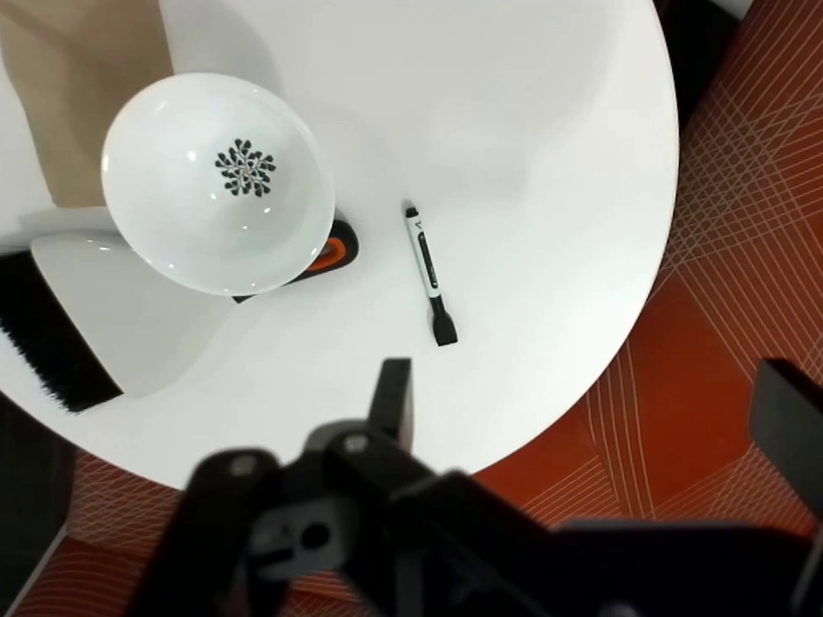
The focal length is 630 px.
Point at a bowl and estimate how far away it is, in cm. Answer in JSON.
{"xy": [219, 191], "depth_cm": 46.2}
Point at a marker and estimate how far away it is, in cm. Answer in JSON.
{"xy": [443, 322], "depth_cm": 53.7}
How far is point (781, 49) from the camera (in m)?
0.758
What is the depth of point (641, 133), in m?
0.479
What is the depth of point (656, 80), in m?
0.462
